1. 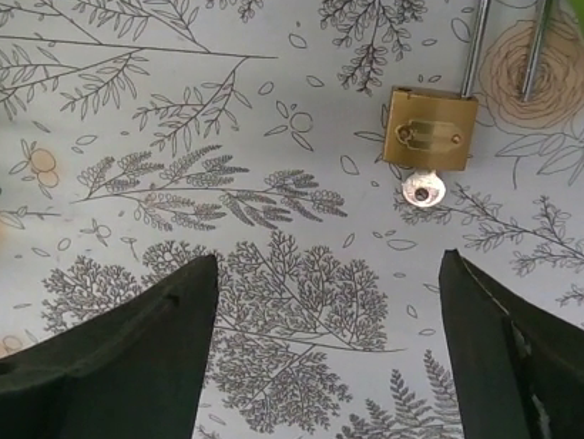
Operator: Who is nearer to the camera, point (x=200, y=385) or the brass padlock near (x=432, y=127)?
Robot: point (x=200, y=385)
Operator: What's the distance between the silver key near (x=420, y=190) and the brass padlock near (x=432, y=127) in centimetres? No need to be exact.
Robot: 3
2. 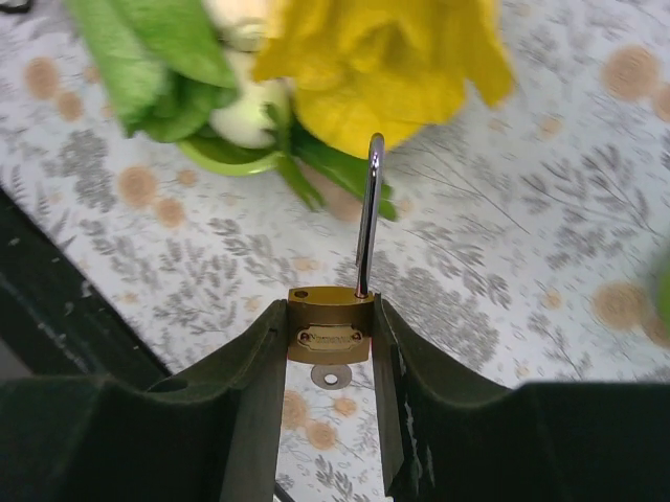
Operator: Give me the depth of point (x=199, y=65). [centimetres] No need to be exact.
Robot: 23
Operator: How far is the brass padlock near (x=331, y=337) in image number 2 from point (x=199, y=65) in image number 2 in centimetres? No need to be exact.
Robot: 18
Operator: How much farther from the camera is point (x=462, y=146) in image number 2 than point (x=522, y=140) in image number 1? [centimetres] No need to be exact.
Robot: 14
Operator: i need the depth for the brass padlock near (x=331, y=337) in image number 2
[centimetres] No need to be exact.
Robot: 14
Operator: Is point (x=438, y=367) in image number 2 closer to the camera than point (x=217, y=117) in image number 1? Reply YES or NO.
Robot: YES.
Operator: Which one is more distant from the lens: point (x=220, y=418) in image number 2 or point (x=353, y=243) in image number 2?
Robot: point (x=353, y=243) in image number 2
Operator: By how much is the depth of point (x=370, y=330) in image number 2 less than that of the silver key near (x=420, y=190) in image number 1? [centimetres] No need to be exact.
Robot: 6
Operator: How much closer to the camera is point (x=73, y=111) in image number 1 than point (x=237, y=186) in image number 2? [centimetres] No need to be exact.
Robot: 16
